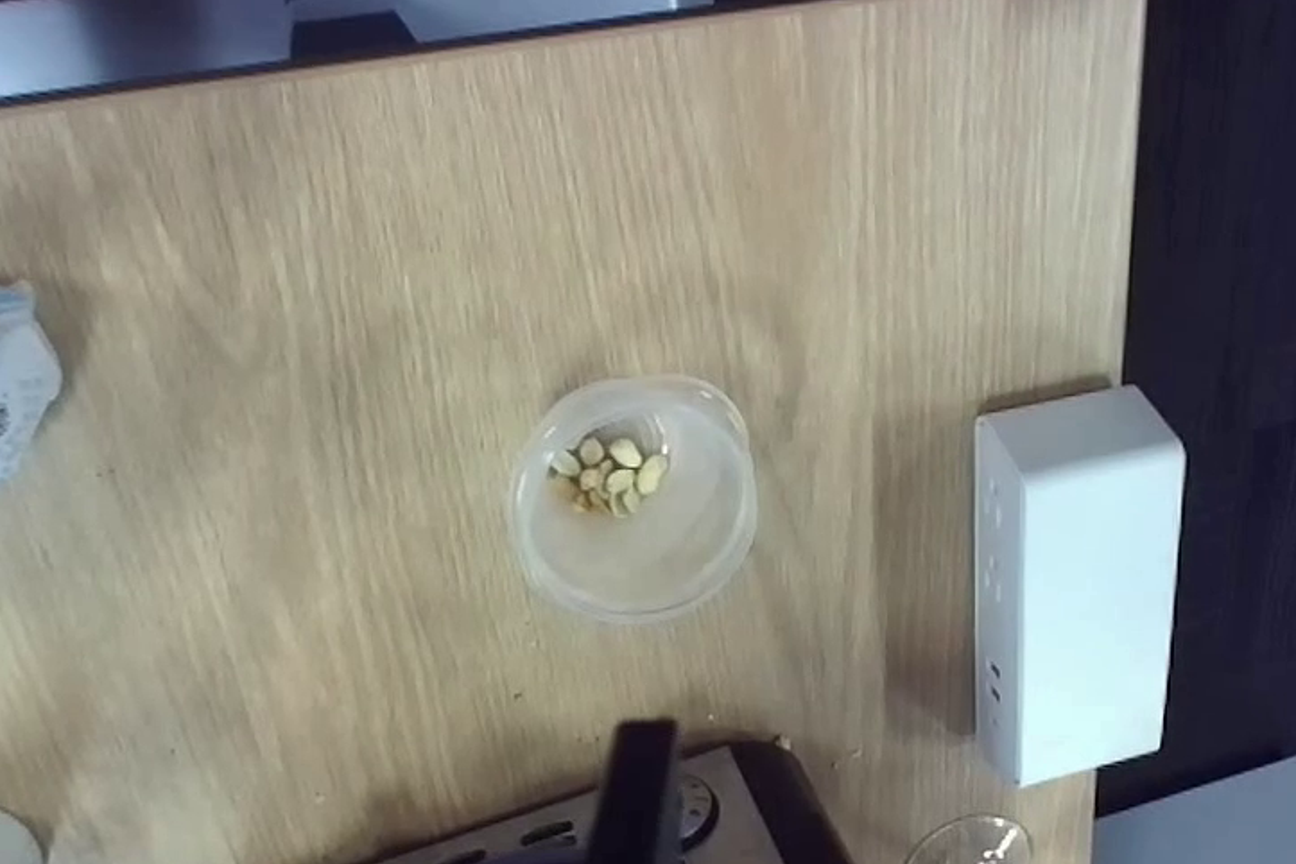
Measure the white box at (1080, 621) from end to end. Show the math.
True size ≈ 18.3 cm
Edge pixels: (1080, 395), (1080, 769)
Size in pixels = 769 - 395 = 374 px
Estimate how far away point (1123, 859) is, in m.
1.86
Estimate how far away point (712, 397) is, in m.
0.53
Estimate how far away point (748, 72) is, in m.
0.49
